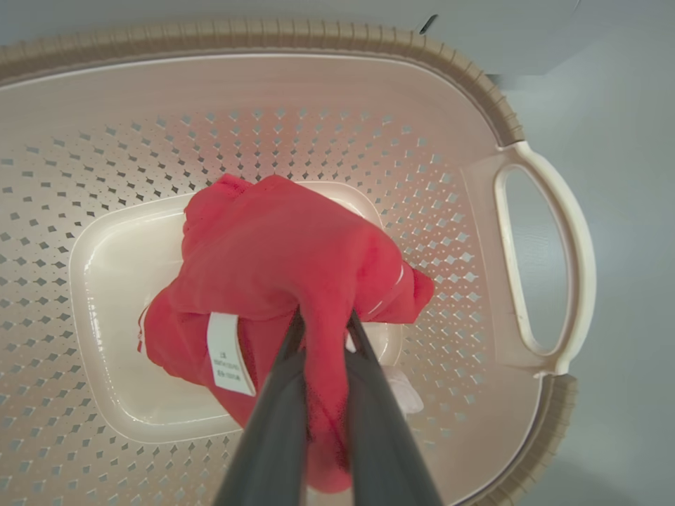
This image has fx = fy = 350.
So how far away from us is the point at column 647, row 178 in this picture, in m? I'd say 0.374 m.
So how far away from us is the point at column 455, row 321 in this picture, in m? I'd say 0.183 m.
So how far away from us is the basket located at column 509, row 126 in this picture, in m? I'd say 0.132 m.
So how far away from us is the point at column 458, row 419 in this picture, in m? I'd say 0.175 m.
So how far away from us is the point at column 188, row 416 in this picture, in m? I'd say 0.223 m.
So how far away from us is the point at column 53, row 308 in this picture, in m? I'd say 0.199 m.
